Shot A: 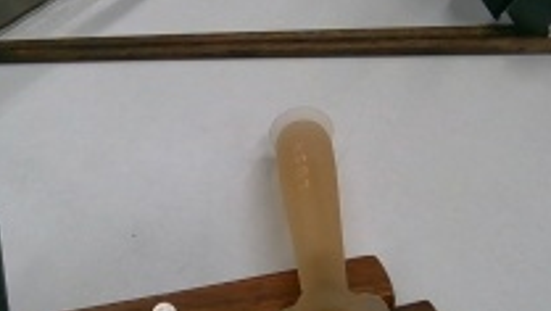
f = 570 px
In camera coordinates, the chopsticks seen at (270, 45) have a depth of 23.7 cm.
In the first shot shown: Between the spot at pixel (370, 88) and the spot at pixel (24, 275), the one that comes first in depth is the spot at pixel (24, 275).
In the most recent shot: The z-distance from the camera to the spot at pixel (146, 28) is 24.0 cm.
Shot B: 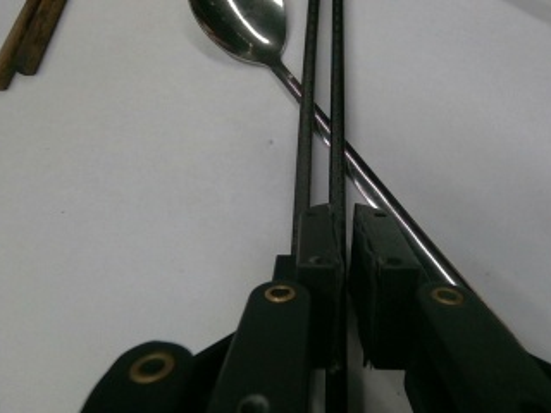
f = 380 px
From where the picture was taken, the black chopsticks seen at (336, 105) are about 13.0 cm away.
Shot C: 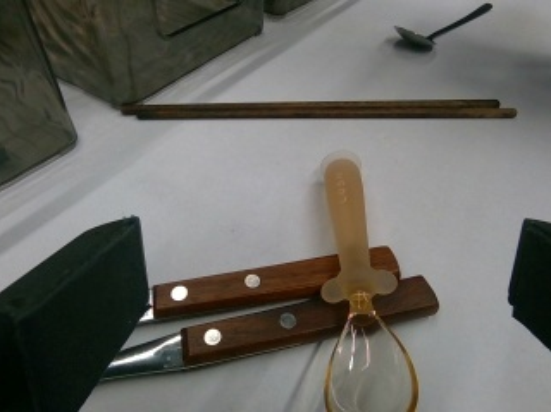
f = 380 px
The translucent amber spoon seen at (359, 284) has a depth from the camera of 13.4 cm.
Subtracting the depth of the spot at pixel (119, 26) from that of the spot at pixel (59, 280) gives -13.4 cm.
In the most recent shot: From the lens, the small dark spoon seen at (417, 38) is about 30.4 cm away.
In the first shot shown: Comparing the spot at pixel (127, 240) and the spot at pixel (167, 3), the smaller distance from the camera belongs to the spot at pixel (127, 240).
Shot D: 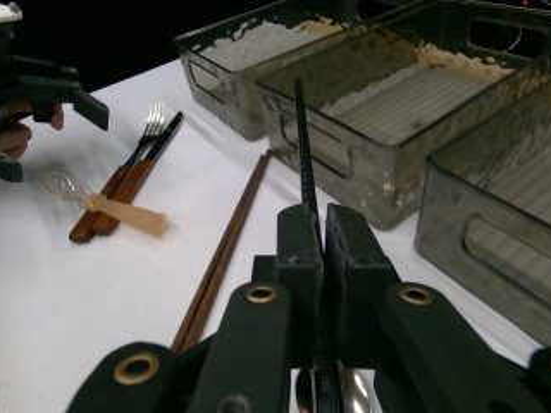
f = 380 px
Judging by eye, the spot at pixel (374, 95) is 42.0 cm from the camera.
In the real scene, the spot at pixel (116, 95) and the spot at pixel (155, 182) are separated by 24.6 cm, point to point.
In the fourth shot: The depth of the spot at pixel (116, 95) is 53.8 cm.
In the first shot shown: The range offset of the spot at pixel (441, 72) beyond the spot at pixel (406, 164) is 4.3 cm.
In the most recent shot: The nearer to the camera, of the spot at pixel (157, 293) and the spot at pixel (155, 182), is the spot at pixel (157, 293).
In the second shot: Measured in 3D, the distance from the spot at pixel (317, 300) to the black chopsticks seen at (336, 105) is 8.1 cm.
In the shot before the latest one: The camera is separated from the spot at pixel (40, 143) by 18.4 cm.
